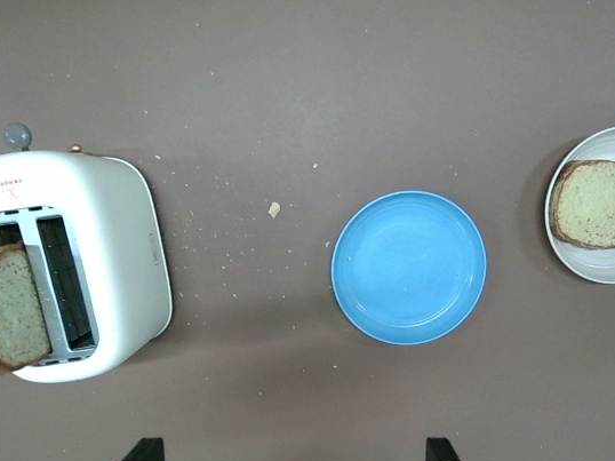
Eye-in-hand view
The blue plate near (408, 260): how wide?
19.8 centimeters
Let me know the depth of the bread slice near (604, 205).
55.2 centimeters
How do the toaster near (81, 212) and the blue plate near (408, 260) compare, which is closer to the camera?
the toaster
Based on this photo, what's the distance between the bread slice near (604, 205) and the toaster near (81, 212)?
59.4 centimeters
